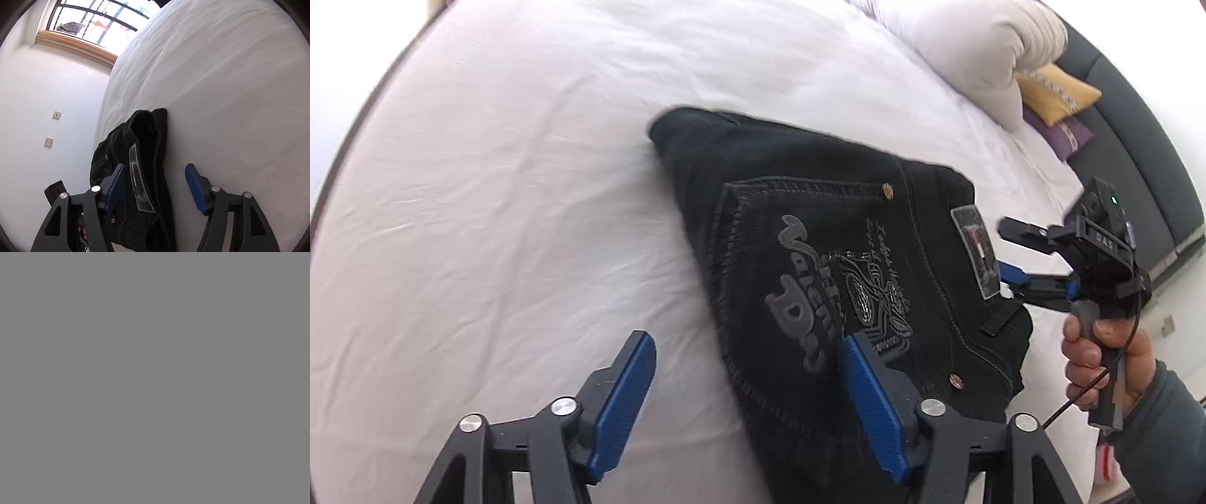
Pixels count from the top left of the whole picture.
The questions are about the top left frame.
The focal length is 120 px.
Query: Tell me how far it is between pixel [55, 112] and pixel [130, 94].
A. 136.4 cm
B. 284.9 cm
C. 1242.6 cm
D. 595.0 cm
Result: A.
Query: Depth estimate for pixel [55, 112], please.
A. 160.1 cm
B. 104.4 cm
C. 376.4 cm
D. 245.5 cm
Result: B.
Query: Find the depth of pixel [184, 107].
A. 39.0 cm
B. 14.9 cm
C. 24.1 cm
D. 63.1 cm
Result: B.
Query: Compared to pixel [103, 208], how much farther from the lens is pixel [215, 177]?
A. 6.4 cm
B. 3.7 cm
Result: B.
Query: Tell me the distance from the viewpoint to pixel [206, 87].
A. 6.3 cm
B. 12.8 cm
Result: B.
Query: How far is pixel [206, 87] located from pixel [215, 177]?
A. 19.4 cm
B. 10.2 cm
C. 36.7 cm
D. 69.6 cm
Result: B.
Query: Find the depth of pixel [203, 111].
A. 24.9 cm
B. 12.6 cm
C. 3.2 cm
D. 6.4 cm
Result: B.
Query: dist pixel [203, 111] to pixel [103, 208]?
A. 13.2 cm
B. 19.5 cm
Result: A.
